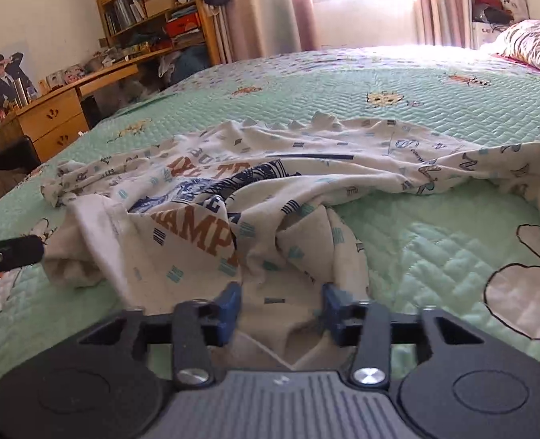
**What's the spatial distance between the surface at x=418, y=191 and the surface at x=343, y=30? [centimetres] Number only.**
236.2

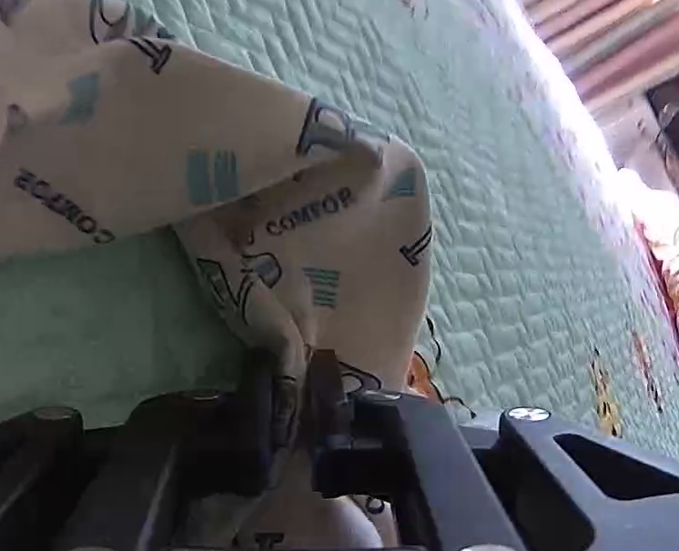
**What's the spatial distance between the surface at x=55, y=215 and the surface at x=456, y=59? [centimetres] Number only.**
48.2

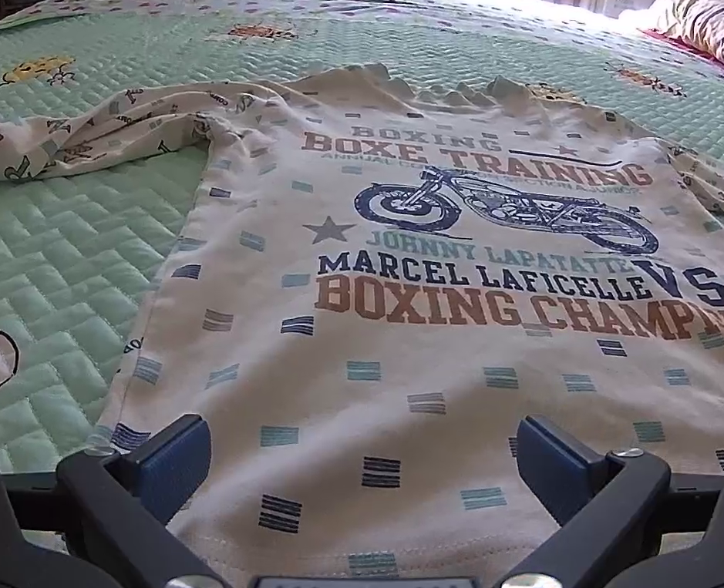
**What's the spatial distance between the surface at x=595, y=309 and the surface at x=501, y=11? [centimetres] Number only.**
118.8

